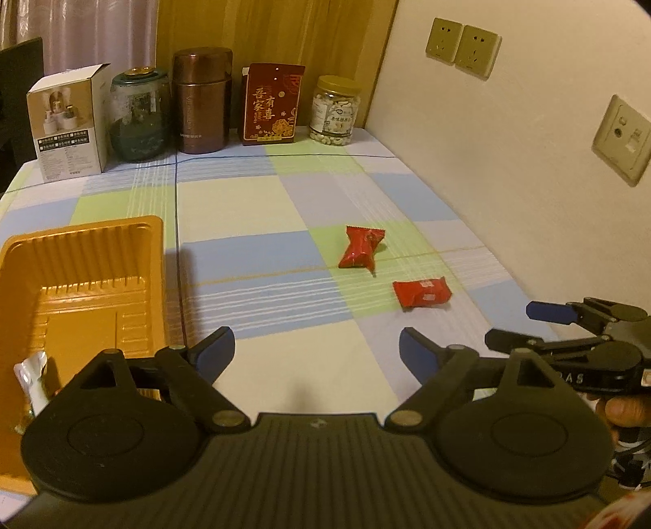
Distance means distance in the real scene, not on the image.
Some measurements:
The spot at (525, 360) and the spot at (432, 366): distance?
4 cm
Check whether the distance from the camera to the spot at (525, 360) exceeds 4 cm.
yep
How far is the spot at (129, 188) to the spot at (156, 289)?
29 cm
